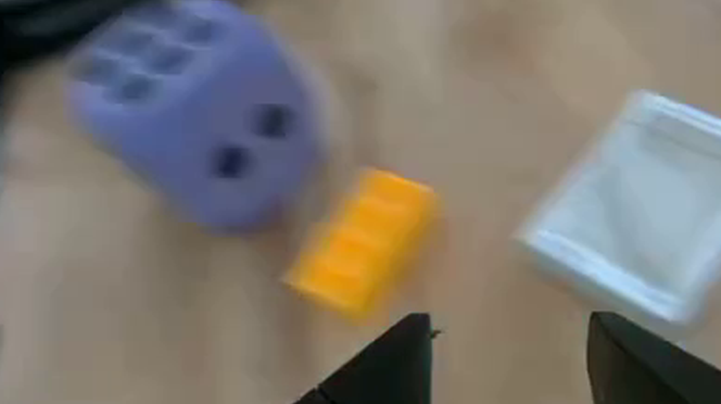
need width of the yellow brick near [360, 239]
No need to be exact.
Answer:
About 4cm.
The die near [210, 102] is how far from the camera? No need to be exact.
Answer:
About 24cm.
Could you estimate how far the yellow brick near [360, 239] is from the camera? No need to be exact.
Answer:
About 25cm.
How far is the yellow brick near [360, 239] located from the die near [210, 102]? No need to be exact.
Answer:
About 8cm.
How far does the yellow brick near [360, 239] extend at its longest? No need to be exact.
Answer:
About 6cm.
